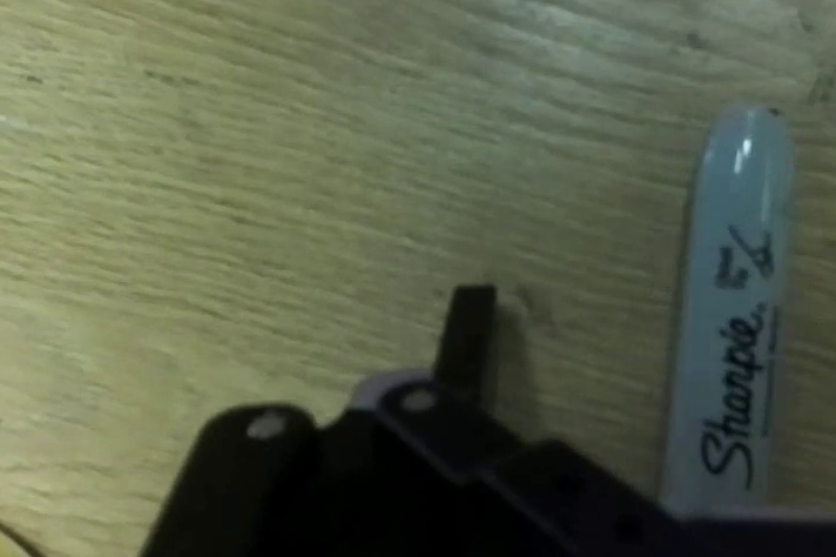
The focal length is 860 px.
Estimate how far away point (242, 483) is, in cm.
9.7
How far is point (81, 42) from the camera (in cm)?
18.4
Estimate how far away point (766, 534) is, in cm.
9.3
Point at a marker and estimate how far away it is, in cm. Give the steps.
Location: (715, 470)
Opposite edges: (679, 308), (781, 317)
Size in the image = sqrt((781 - 679)**2 + (317 - 308)**2) = 102 px
Actual size ~ 1.9 cm
Depth = focal length * actual size / size in the image = 860 * 1.9 / 102 = 16.0 cm
